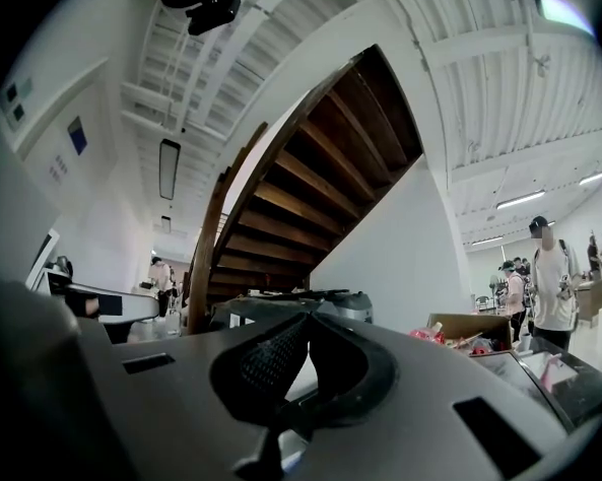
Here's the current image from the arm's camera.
distance from camera to the point at (396, 191) (m)?
=> about 1.64m
Is the point at (376, 105) in front of the point at (221, 160), as seen from the camera?
=> yes
Quick one: depth of the point at (427, 255) (m)?
=> about 1.30m
Which one is less deep in the scene, the point at (421, 149) or the point at (171, 256)?
=> the point at (421, 149)
What is the Euclidean distance between the point at (427, 255) and the point at (265, 223) (m)?
=> about 1.70m
